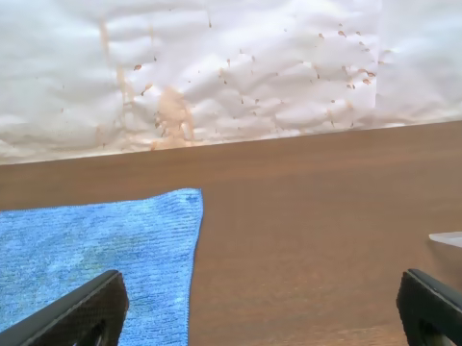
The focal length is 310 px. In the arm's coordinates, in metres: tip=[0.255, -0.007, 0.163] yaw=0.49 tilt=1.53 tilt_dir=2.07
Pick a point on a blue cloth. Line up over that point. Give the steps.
Blue cloth: pixel (45, 248)
Spot straight below the gripper: below the image
Gap right in the image ~ -0.287 m
Gap up in the image ~ 0.206 m
Image right, in the arm's axes = (cos(yaw), sin(yaw)) = (cos(0.49), sin(0.49)) = (0.882, 0.471)
Image up, in the arm's axes = (-sin(yaw), cos(yaw)) = (-0.471, 0.882)
Move = gap right * image right + gap up * image up = -0.287 * (0.882, 0.471) + 0.206 * (-0.471, 0.882) = (-0.350, 0.047) m
Target = tip + move = (0.255, -0.007) + (-0.350, 0.047) = (-0.095, 0.040) m
Length of the move = sqrt((-0.350)**2 + 0.047**2) = 0.353 m
Already lined up (within 0.02 m)? 0.353 >= 0.02, so no
